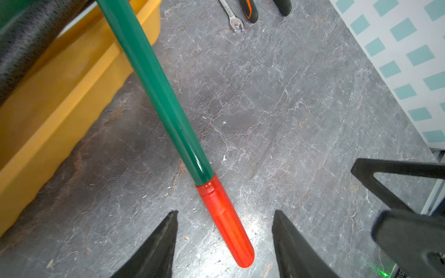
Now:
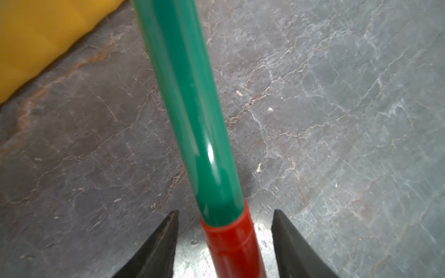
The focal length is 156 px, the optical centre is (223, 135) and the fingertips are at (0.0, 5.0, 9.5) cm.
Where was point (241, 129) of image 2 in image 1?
[209, 138]
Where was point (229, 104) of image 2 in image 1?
[199, 125]
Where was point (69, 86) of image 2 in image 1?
[101, 137]
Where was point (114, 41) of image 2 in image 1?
[122, 104]
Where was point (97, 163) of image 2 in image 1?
[128, 178]
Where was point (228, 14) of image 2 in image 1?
[188, 72]
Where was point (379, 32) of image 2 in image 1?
[280, 61]
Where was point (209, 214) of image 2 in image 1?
[198, 180]
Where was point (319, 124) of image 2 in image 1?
[255, 124]
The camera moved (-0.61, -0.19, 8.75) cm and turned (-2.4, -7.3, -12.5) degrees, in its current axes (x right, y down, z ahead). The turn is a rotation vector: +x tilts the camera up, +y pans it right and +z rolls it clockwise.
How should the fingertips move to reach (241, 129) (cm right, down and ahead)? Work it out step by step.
Same point in image 1: (209, 138)
Lens distortion: small
Corrected for the turn = (209, 138) rotated by (2.4, 7.3, 12.5) degrees = (229, 131)
Shift in x = 229 - 241 = -12 px
Pixels from centre = 229 - 223 = 6 px
Depth = (focal length × move right - pixels from centre × move ahead) / shift = (156 × (-0.61) - 6 × 8.75) / (-12) = (-95.16 - 52.5) / (-12) = -147.66 / (-12) = 12.3 cm
Right of the camera = (x - centre x) × depth / focal length = (241 - 223) × 12.3 / 156 = 1.4 cm
Down from the camera = (y - centre y) × depth / focal length = (129 - 135) × 12.3 / 156 = -0.5 cm
From the fingertips = (right, down, depth) - fingertips = (1.4, -0.5, 12.3) - (0.0, 5.0, 9.5) = (1.4, -5.5, 2.8) cm
Between the fingers? no
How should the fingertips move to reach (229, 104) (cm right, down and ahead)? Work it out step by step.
Same point in image 1: (199, 125)
Lens distortion: small, but non-square pixels can throw off triangulation
Estimated depth ≈ 12.8 cm
Right of the camera = (x - centre x) × depth / focal length = (229 - 223) × 12.8 / 156 = 0.5 cm
Down from the camera = (y - centre y) × depth / focal length = (104 - 135) × 12.8 / 156 = -2.5 cm
From the fingertips = (right, down, depth) - fingertips = (0.5, -2.5, 12.8) - (0.0, 5.0, 9.5) = (0.5, -7.5, 3.3) cm
Between the fingers? no
